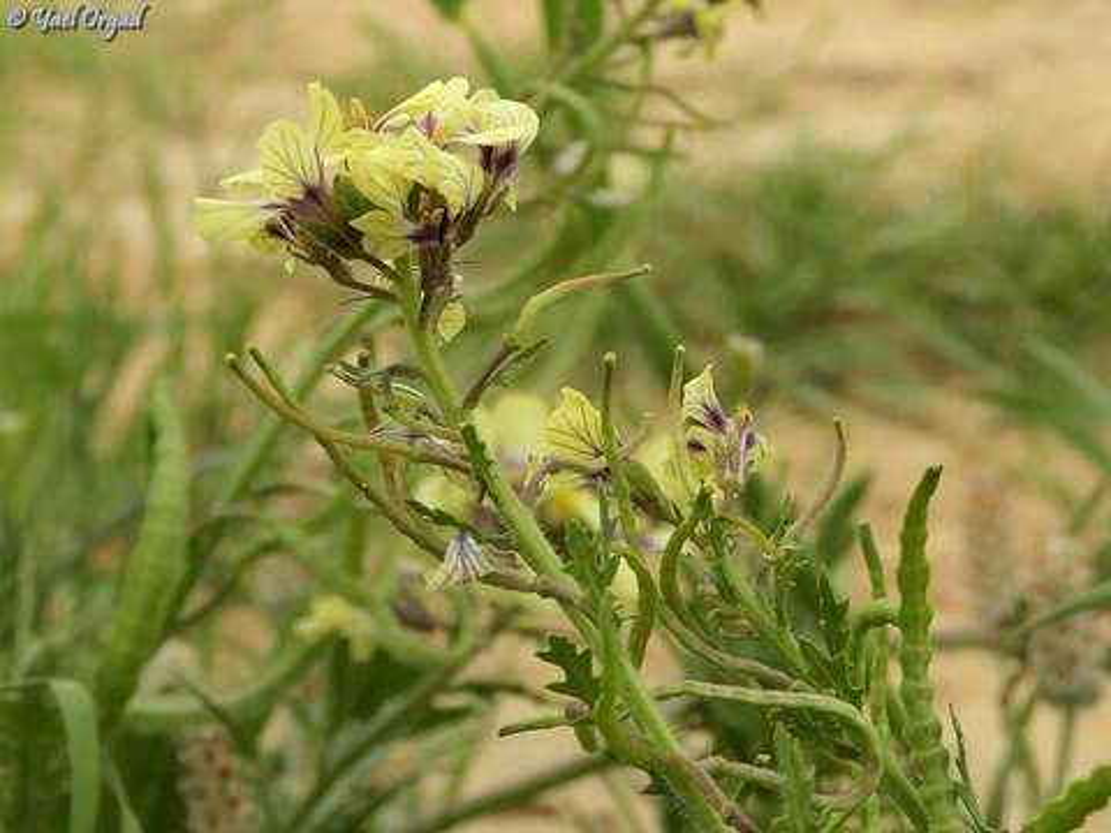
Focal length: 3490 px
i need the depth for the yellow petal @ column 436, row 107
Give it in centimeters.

38.6 centimeters

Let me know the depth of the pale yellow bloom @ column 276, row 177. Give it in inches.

15.0 inches

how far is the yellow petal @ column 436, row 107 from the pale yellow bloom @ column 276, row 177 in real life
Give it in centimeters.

2.0 centimeters

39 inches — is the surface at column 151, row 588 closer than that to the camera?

yes

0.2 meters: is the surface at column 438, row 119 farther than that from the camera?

yes

